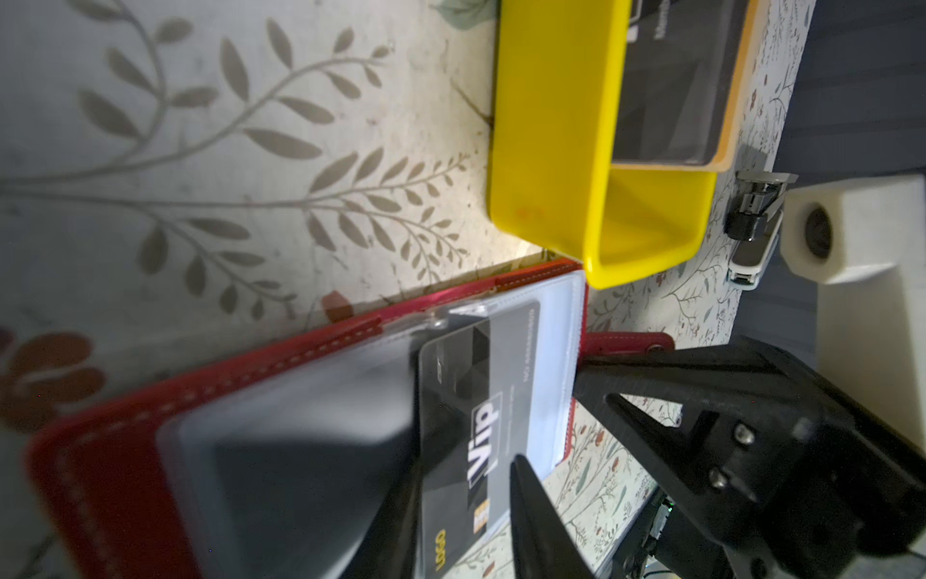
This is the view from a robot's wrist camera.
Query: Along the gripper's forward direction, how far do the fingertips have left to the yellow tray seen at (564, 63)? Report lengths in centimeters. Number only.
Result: 2.2
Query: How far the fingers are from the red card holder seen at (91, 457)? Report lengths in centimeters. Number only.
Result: 7.8
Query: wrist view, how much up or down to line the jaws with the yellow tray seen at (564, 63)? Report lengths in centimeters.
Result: up by 9.7
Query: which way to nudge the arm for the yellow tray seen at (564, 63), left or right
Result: right
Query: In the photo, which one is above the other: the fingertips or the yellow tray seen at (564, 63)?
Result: the yellow tray seen at (564, 63)
